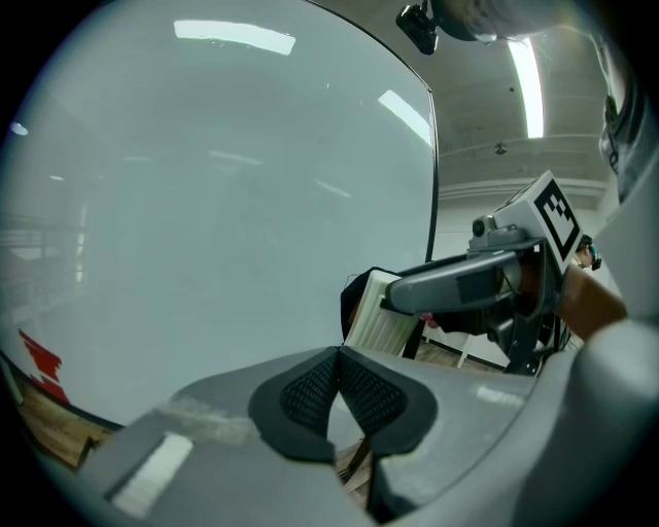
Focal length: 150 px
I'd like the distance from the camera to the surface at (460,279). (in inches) 3 in
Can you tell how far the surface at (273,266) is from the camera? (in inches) 6 in
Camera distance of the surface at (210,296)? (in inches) 5 in
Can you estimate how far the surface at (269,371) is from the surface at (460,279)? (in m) 0.13 m
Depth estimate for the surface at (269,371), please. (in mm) 71 mm
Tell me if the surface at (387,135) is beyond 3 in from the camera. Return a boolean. true
